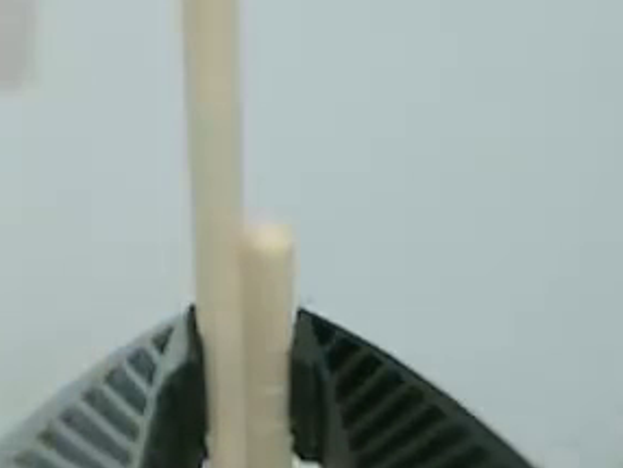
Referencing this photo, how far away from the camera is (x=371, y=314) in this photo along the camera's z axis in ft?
1.802

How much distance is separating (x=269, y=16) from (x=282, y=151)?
68 millimetres

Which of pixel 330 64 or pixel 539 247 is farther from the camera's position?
pixel 539 247

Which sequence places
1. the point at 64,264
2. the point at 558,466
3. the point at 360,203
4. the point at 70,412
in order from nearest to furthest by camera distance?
the point at 70,412 → the point at 64,264 → the point at 360,203 → the point at 558,466

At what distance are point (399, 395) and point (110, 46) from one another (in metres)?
0.322

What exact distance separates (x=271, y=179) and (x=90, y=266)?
9.8 cm

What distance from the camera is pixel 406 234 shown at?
544 millimetres

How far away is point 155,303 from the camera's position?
1.517ft

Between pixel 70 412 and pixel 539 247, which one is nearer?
pixel 70 412

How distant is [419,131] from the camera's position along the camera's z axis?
0.524 metres

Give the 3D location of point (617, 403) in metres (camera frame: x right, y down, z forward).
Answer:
(0.219, 0.121, 0.718)

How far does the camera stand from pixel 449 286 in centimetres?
57.8

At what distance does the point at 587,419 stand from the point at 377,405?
63.2 centimetres

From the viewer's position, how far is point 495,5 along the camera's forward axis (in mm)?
524

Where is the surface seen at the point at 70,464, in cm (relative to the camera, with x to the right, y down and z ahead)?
(-2.4, 2.2, 9.8)

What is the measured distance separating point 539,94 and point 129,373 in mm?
489

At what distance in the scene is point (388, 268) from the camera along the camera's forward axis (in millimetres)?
545

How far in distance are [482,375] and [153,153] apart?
0.285 m

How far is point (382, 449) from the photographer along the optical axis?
103 millimetres

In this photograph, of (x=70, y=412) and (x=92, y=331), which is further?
(x=92, y=331)

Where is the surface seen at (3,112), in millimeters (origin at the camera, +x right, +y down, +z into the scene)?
(-123, -49, 389)

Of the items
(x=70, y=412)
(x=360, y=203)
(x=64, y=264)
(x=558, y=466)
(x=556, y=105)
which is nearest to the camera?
(x=70, y=412)

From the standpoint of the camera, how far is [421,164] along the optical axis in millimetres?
533
